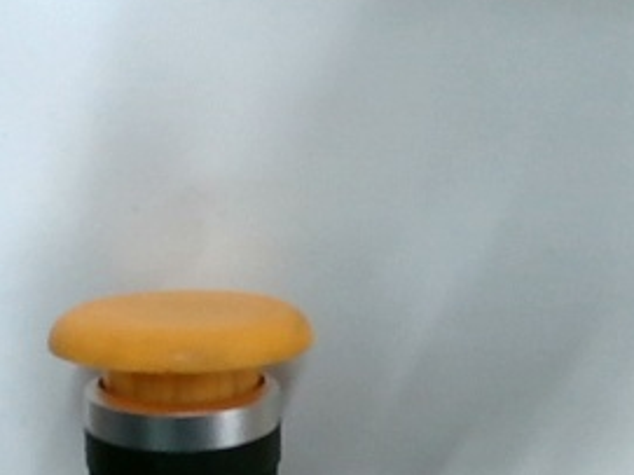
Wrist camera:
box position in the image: No box visible
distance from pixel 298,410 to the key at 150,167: Can't see any key
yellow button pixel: 176,403
